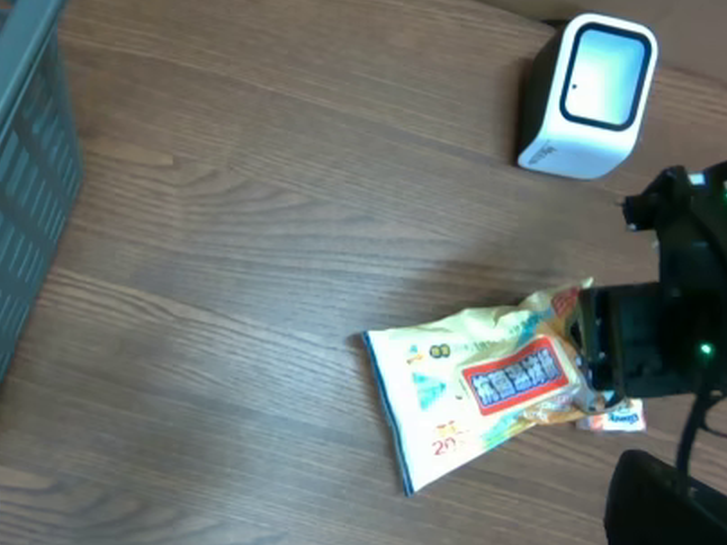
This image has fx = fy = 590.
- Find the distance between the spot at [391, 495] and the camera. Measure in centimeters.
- approx. 50.0 centimeters
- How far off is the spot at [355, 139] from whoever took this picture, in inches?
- approx. 21.7 inches
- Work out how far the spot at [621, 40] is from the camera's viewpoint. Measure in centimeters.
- approx. 53.5 centimeters
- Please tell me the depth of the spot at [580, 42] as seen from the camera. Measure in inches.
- approx. 20.8 inches
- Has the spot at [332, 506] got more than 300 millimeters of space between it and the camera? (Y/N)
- Y
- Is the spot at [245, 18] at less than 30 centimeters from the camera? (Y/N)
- N
